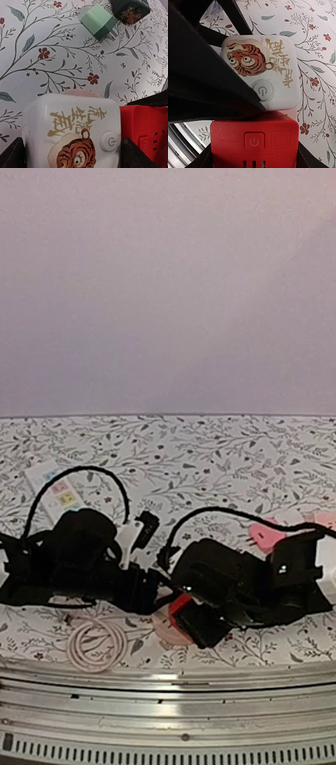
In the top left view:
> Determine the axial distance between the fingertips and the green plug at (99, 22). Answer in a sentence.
Moving straight along its axis, the tool tip reaches the level of the green plug at (99, 22) after 16.0 cm.
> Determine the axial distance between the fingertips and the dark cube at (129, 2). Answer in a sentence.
Moving straight along its axis, the tool tip reaches the level of the dark cube at (129, 2) after 20.6 cm.
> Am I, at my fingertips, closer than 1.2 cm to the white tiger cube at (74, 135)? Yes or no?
No
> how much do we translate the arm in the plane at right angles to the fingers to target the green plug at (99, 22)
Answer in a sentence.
Lining up the fingers on the green plug at (99, 22) means moving them 3.8 cm right and 5.6 cm up.
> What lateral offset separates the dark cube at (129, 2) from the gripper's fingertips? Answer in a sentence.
The lateral offset of the dark cube at (129, 2) from the gripper fingertips is 9.9 cm right.
